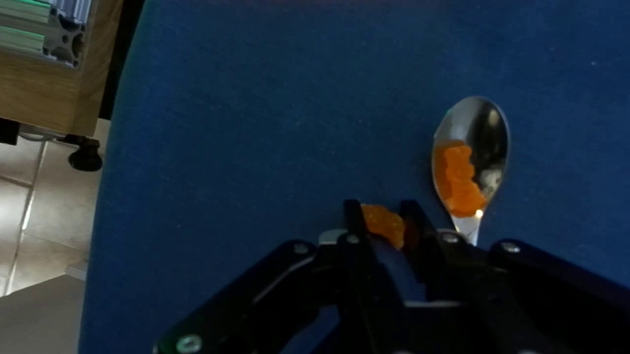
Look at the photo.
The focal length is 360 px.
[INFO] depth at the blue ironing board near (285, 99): 18 cm
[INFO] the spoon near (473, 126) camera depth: 16 cm
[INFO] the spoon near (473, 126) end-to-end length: 5 cm
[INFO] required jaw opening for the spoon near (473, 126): 3 cm
